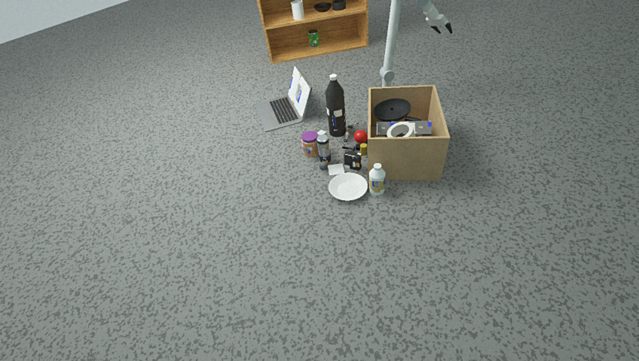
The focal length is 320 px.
* **far object pixel 66,152 vs the jar @ 310,144:** pixel 66,152
* **further back: pixel 426,92 or the laptop @ 286,104:** laptop @ 286,104
* **line length the bottle @ 377,180 to the jar @ 310,144 (meters):** 0.4
* **Euclidean the laptop @ 286,104–the plate @ 347,186 (meters):** 0.8
* **estimated 3D distance, pixel 313,59 to pixel 426,92 (meters):** 1.1
